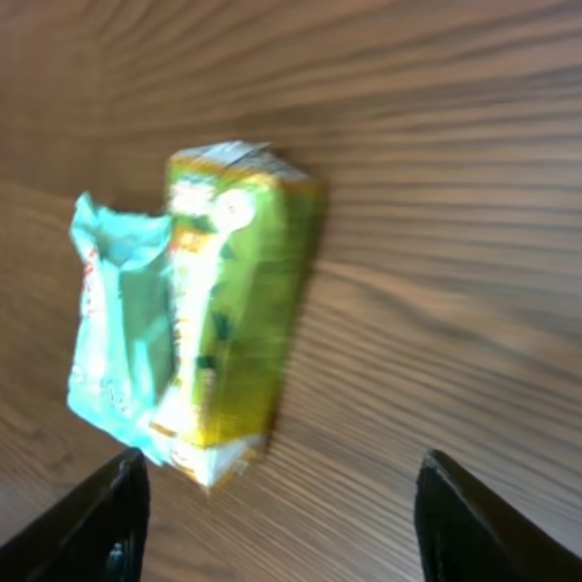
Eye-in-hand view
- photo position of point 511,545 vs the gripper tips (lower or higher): lower
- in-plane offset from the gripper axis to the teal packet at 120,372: left by 3 inches and down by 3 inches
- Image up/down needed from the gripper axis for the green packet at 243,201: up
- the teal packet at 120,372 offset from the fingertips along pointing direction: 6 inches
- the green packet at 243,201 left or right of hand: left
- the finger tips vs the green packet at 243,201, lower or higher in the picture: lower
